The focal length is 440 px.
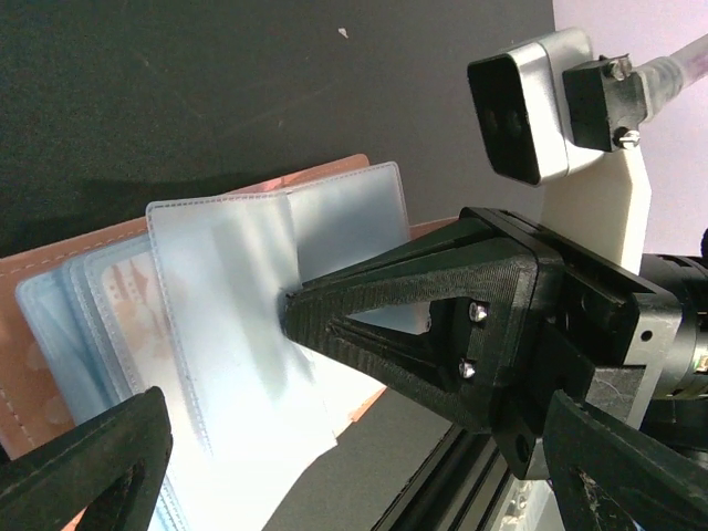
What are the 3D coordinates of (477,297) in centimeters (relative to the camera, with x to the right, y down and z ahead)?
(3.6, 0.8, 13.0)

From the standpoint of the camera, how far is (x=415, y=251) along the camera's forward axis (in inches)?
5.90

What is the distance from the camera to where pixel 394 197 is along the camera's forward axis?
18.6 cm

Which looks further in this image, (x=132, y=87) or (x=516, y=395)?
(x=516, y=395)

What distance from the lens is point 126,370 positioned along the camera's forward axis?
10.3cm

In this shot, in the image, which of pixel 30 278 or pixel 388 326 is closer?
pixel 30 278

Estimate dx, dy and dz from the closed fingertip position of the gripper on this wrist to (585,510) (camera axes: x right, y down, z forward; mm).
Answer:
(42, 12, -16)

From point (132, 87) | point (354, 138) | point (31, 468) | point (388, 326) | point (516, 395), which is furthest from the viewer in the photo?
point (354, 138)

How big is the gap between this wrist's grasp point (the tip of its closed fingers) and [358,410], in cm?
8.6

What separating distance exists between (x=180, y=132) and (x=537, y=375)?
5.18 inches

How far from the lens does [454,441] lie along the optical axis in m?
0.286

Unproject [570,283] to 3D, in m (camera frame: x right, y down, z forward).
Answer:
(0.064, 0.004, 0.130)

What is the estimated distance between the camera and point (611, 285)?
123 millimetres

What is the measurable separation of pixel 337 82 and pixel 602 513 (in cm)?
17.7

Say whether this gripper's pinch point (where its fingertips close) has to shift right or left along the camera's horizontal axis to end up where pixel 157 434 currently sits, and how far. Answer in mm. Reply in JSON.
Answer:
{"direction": "left", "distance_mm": 42}

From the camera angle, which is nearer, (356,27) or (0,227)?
(0,227)

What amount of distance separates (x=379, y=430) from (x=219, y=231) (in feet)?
0.430

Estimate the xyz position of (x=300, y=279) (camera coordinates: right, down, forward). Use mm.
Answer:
(-19, 4, 151)

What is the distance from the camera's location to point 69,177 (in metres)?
0.104

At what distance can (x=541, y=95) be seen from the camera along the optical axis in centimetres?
11.8

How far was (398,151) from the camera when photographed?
0.753 feet

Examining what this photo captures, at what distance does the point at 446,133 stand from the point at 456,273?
6.95 inches

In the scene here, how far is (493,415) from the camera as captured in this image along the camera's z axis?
142mm

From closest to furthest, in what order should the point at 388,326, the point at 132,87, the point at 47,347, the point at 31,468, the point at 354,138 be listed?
the point at 31,468
the point at 47,347
the point at 132,87
the point at 388,326
the point at 354,138

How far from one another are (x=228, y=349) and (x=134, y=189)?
2.00 inches

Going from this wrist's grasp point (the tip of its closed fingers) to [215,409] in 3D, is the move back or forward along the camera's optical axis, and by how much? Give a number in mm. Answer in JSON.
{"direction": "forward", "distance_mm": 25}

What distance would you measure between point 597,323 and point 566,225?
0.041 m
